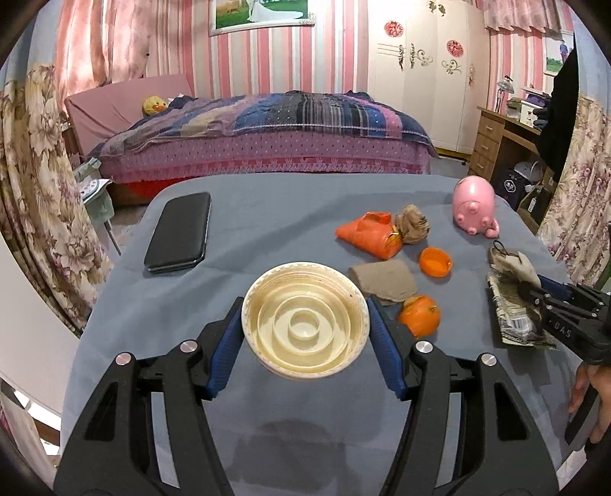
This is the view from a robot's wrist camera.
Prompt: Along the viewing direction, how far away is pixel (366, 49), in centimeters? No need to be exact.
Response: 199 cm.

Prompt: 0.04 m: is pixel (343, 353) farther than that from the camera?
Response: Yes.

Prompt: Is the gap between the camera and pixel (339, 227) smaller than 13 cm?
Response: No.

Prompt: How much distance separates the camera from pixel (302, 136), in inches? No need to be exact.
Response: 42 in.

